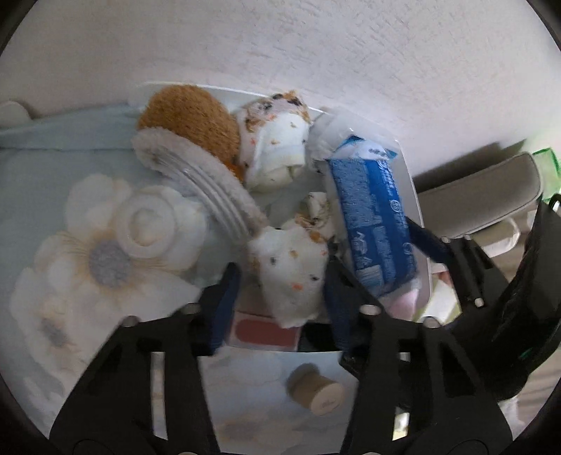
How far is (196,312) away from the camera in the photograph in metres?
0.08

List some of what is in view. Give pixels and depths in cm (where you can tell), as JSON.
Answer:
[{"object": "packet", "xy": [372, 224]}, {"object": "grey chair", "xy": [480, 200]}, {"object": "brown plush", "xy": [189, 119]}, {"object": "beige spool", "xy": [317, 394], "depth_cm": 17.2}, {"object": "white box", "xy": [416, 200]}]

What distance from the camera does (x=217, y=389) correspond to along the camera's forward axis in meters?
0.15

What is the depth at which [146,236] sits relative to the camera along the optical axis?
14.3 cm

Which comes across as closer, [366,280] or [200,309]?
[200,309]

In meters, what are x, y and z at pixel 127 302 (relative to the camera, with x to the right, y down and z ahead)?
(-0.120, 0.059, 0.133)

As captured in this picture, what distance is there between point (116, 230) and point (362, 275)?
0.18m

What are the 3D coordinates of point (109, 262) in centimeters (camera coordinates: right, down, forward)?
(-13.4, 2.7, 13.0)

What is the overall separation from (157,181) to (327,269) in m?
0.15

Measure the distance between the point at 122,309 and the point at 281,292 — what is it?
0.13m

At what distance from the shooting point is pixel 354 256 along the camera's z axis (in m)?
0.11

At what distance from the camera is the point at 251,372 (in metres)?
0.17

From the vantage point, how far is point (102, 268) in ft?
0.41

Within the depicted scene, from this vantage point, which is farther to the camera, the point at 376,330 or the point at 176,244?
the point at 176,244

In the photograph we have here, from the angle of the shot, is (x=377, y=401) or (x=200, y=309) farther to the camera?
(x=200, y=309)

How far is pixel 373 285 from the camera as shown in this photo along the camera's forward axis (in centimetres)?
11.3

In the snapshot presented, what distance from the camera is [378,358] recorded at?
53 millimetres
